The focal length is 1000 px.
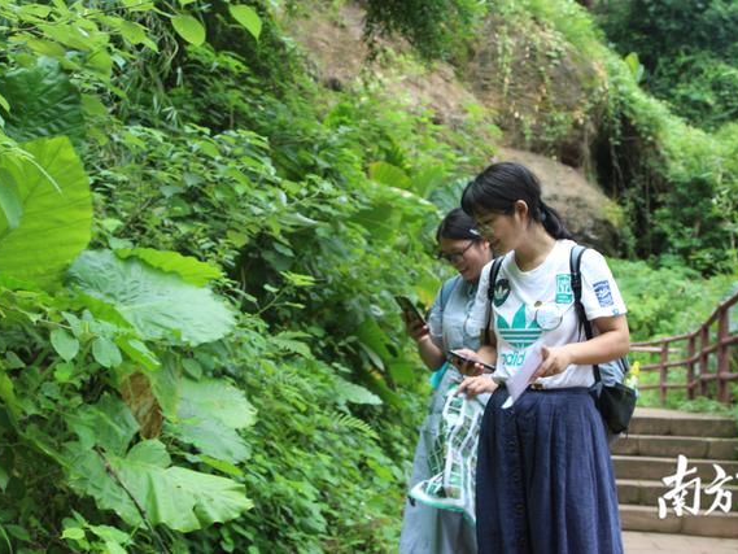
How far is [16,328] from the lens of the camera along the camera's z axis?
306 centimetres

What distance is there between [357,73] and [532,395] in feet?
27.9

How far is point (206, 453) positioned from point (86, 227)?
84cm

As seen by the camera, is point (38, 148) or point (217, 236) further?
point (217, 236)

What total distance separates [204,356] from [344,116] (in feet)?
13.8

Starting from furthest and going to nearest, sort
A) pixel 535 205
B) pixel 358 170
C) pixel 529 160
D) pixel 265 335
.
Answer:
pixel 529 160
pixel 358 170
pixel 265 335
pixel 535 205

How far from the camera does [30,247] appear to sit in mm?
3137

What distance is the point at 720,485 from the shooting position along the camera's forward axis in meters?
7.37

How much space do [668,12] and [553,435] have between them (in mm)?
21924

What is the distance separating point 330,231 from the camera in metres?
5.59

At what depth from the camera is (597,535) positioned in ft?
9.29

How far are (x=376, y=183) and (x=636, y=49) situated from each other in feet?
59.4

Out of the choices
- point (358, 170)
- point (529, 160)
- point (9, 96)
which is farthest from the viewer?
point (529, 160)

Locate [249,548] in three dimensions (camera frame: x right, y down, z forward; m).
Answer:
(-0.42, 0.96, 3.56)

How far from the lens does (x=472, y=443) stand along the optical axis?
3196 mm

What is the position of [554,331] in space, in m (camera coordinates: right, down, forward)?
(0.53, 0.15, 2.84)

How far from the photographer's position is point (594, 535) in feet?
9.20

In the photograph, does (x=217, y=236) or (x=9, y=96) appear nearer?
(x=9, y=96)

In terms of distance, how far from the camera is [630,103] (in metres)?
17.9

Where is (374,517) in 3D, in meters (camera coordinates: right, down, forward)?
(0.02, 1.12, 4.68)

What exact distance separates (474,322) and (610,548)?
78 cm

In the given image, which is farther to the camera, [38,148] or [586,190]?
[586,190]

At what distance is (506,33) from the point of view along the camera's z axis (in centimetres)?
1569
